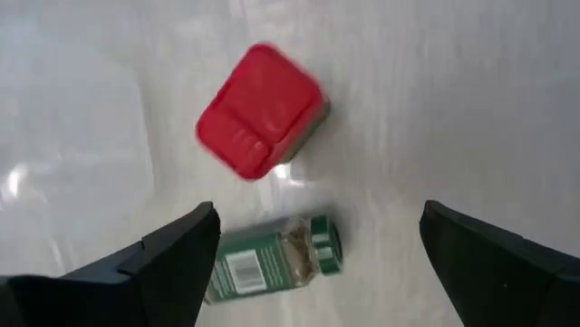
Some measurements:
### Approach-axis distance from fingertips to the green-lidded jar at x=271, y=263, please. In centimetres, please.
About 6.7 centimetres

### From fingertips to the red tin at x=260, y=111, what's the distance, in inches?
About 2.8 inches

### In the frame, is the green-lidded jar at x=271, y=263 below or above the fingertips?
Below

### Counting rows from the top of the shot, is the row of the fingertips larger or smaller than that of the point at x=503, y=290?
Smaller

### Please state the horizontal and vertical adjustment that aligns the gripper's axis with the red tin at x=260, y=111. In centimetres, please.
Left by 2.7 centimetres; up by 3.0 centimetres

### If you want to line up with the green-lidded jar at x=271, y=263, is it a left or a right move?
Left

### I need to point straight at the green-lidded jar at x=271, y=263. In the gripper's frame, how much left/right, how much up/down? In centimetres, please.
Left by 2.5 centimetres; down by 7.4 centimetres

